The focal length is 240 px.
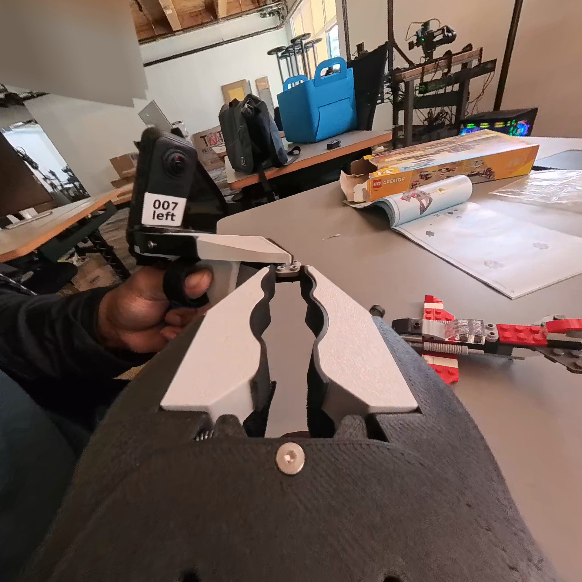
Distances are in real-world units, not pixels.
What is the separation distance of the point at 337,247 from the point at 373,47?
16.160 feet

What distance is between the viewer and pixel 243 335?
85 millimetres

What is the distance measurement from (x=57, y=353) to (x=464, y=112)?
11.181 ft

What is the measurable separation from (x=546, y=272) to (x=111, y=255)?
2.503 m

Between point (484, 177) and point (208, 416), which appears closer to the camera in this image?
point (208, 416)

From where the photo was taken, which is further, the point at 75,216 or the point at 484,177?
the point at 75,216

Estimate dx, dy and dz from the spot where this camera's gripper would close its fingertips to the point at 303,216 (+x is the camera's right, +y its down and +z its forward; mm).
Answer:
(28, -142, 362)

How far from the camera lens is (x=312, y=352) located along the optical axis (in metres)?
0.080

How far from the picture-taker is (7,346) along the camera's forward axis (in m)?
0.228

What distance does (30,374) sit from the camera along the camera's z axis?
0.767 feet

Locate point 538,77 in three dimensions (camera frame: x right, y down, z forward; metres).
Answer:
(2.105, -1.819, 2.079)

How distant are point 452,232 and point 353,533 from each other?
379 mm

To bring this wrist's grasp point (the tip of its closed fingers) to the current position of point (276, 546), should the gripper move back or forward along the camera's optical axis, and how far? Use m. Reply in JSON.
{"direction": "back", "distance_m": 0.113}

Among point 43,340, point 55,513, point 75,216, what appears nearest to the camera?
point 55,513

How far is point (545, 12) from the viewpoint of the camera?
190.2 cm

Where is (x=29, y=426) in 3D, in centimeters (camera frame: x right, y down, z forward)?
(-20.2, 10.5, 18.9)

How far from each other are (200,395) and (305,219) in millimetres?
476

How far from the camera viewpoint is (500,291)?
0.237 meters

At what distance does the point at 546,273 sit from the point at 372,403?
0.959ft

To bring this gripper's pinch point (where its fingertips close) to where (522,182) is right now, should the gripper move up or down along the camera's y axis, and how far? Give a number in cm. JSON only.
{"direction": "up", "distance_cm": 16.1}

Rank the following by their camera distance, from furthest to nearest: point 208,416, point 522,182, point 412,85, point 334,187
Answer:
point 412,85 > point 334,187 > point 522,182 > point 208,416

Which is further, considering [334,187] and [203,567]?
[334,187]

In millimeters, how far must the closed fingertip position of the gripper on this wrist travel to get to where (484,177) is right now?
476

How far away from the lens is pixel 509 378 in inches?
6.89

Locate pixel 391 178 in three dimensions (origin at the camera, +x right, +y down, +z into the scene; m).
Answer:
(0.187, -0.210, 0.454)

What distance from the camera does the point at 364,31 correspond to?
11.941 ft

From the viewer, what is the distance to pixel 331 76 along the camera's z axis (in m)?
1.201
